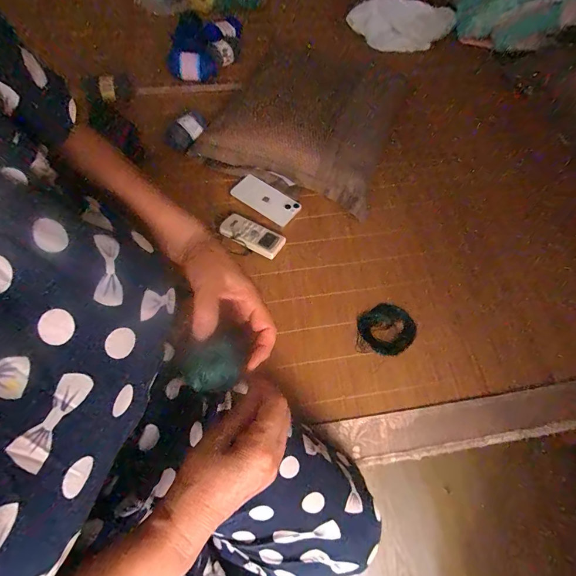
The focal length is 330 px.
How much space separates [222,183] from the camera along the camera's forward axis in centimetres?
71.3

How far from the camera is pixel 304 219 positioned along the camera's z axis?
0.679 metres

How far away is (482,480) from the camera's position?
849 millimetres

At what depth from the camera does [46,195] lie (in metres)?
0.224

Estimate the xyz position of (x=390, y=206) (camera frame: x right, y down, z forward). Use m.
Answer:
(0.205, -0.162, 0.653)

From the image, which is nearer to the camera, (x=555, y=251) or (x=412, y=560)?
(x=555, y=251)

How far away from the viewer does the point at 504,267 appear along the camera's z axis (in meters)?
0.552

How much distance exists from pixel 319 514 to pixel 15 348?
1.135ft

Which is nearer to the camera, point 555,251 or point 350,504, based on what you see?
point 350,504

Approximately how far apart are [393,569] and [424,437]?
536mm

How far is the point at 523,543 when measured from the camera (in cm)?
76.4

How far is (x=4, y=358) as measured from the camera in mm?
192

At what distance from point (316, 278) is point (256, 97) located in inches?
19.56

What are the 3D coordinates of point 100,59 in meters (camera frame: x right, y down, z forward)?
(-0.477, -0.582, 0.835)

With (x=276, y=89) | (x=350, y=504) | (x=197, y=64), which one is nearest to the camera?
(x=350, y=504)

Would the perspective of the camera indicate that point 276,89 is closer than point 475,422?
No

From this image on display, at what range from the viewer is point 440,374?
0.534 metres

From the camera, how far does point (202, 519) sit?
0.794 ft

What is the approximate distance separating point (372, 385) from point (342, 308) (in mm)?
138

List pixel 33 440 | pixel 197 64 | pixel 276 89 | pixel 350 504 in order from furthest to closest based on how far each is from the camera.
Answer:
1. pixel 197 64
2. pixel 276 89
3. pixel 350 504
4. pixel 33 440

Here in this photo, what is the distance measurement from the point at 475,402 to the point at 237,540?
0.398m

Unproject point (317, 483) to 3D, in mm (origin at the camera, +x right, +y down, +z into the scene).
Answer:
(35, 229, 386)

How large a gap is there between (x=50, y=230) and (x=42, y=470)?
0.147 meters
